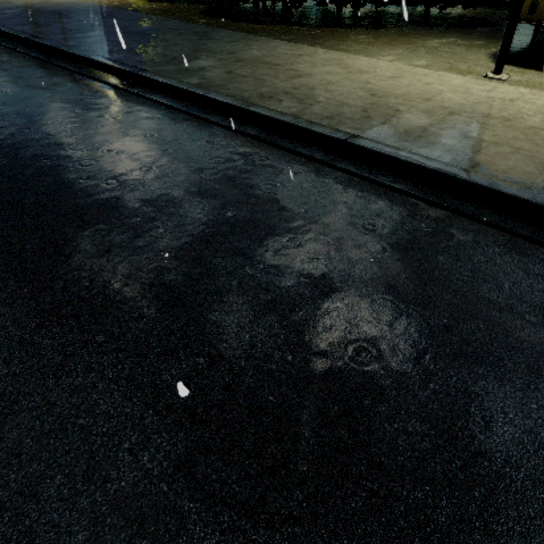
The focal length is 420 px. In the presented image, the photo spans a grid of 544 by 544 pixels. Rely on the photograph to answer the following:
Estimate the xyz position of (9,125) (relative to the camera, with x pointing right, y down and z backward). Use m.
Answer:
(-4.29, -2.44, -6.89)

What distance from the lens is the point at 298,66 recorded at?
951cm

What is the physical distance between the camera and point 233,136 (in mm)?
6729

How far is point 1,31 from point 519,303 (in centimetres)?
1486

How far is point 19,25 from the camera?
12.6 metres

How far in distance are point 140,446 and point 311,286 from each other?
1.91 m

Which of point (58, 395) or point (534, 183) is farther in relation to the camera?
point (534, 183)

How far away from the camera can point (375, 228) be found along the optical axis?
15.5 ft

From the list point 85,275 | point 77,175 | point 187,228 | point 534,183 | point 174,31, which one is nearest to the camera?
point 85,275

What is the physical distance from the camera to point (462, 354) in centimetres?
336

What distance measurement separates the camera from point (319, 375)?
3.19 m

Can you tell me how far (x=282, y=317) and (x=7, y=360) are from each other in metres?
2.09

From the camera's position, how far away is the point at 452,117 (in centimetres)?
698

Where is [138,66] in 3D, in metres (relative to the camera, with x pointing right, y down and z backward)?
(-2.95, -4.57, -9.07)

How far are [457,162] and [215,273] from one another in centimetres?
370

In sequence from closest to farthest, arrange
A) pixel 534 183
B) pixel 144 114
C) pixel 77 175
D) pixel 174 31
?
1. pixel 534 183
2. pixel 77 175
3. pixel 144 114
4. pixel 174 31

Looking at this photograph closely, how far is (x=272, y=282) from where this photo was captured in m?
3.98

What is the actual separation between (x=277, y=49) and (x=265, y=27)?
15.8ft

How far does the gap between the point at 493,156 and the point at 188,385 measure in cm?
511

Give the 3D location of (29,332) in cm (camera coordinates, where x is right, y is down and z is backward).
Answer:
(-190, 46, -346)

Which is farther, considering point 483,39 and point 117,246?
point 483,39

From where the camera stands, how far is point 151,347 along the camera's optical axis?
3.37 m

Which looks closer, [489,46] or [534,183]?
[534,183]
